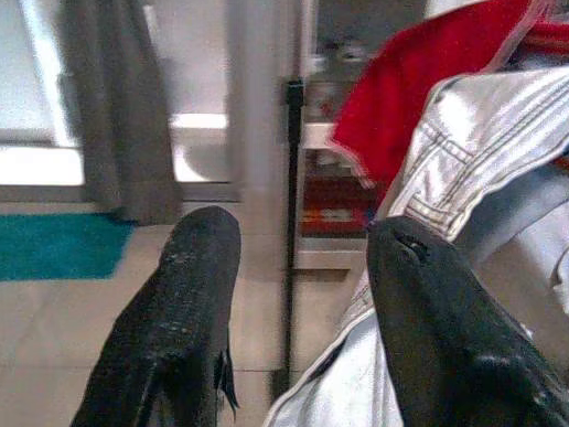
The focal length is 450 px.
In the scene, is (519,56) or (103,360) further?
(519,56)

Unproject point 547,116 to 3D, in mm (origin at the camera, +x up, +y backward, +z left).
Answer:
(54, -251, -146)

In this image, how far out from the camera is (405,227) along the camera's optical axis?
0.088 metres

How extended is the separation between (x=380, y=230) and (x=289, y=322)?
610 millimetres

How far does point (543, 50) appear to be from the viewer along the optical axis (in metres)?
0.461

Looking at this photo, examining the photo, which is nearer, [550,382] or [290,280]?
[550,382]

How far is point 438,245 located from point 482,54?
18.57 inches

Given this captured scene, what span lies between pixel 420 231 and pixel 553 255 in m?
0.244

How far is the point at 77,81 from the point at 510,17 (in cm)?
109.7

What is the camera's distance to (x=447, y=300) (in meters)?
0.068

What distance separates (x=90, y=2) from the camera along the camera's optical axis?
1083 mm

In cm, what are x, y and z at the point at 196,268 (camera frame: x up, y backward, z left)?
(-0.9, -7.3, 1.4)

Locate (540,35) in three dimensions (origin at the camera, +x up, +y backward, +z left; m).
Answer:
(0.180, -0.455, -0.259)

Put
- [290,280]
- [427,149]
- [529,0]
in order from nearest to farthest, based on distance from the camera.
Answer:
[427,149] < [529,0] < [290,280]

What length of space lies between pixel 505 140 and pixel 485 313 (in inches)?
8.86

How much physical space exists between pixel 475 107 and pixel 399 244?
0.242 metres

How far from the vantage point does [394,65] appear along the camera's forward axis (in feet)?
1.840

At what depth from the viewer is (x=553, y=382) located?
0.201ft

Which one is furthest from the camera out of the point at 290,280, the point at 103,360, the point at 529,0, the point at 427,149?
the point at 290,280

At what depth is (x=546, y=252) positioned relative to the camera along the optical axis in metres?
0.287

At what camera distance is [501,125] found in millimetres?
267

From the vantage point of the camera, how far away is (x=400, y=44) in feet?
1.805
